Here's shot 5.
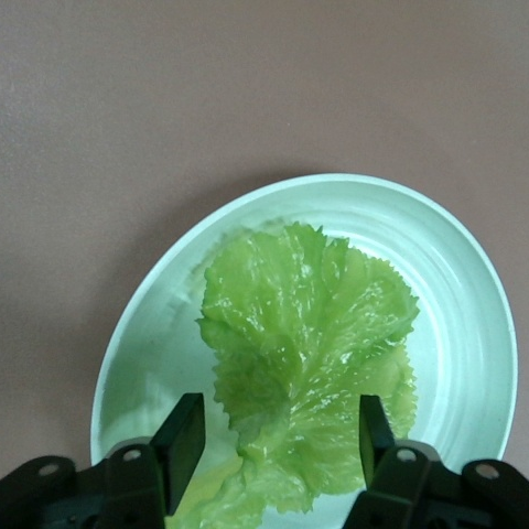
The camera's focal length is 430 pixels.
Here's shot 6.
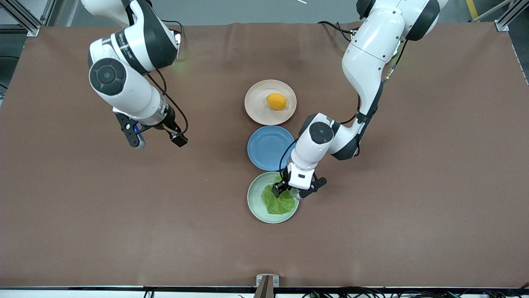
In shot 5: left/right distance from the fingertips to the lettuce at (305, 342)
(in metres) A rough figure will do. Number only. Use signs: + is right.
+0.01

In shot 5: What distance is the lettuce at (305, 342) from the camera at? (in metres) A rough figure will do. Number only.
0.16

